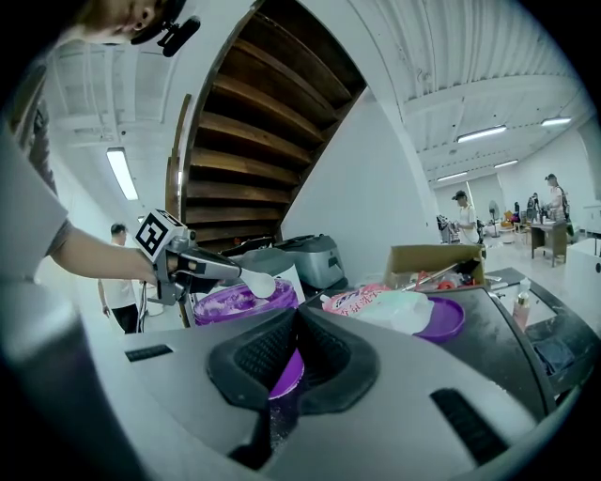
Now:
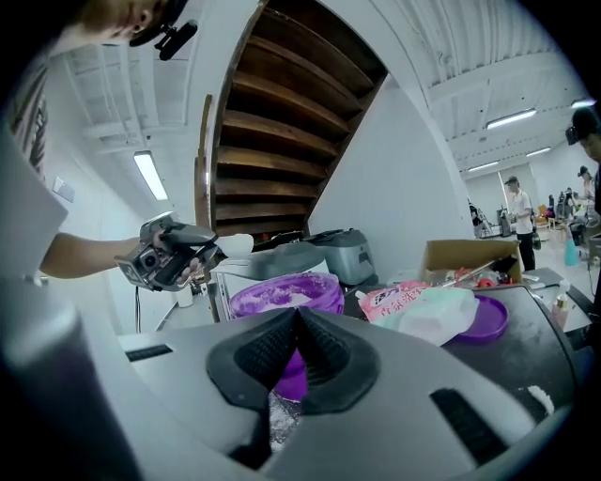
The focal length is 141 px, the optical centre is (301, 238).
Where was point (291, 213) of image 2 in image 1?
[263, 218]
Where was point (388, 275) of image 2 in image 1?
[356, 279]
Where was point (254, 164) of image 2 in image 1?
[228, 168]
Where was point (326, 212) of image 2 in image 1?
[298, 218]
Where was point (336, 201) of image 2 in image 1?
[308, 207]
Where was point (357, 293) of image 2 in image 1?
[322, 297]
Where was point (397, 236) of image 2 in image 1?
[365, 241]
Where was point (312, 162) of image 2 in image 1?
[286, 169]
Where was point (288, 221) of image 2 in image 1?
[260, 226]
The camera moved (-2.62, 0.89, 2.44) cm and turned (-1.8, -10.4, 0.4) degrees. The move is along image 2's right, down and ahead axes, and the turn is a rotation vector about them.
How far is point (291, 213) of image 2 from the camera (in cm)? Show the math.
Match in image 1: (263, 218)
Lens distortion: small
Corrected for the turn = (263, 218) rotated by (1.8, 10.4, -0.4) degrees = (289, 214)
Shift in x = 289 - 291 = -2 px, too small to triangulate
Depth by eye ≈ 179.5 cm
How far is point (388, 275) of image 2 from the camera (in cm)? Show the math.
Match in image 1: (356, 279)
Lens distortion: too large to triangulate
Depth by eye ≈ 124.9 cm
